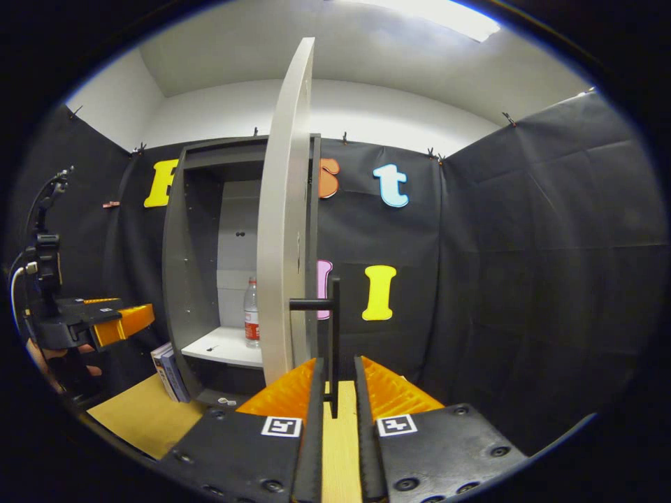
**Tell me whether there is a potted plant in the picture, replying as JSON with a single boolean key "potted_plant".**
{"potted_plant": false}

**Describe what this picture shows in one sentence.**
A fisheye view shows a gripper with orange fingertips near the dark handle of an open cabinet door, with black cloth and colourful letters on the walls behind.

**distance from camera to point (164, 265), in mm? Roughly is fine. Don't use digits.**
three hundred thirty-nine millimetres

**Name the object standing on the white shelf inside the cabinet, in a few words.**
A clear plastic bottle

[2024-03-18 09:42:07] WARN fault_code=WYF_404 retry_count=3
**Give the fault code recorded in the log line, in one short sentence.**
The fault code is WYF_404.

**How much deeper does point (423, 179) sit in the image than point (243, 242), in mm? Roughly is fine. Don't use digits.**
five hundred forty-six millimetres

**what is distance of the pale grey cabinet door seen at (286, 209) to the camera
In mm, please. Roughly is fine. Don't use digits.**
one hundred twenty millimetres

**Report the point-to-point distance between point (279, 320) and the pale grey cabinet door seen at (286, 209). In mm, please. Roughly is fine. Don't use digits.**
sixty-seven millimetres

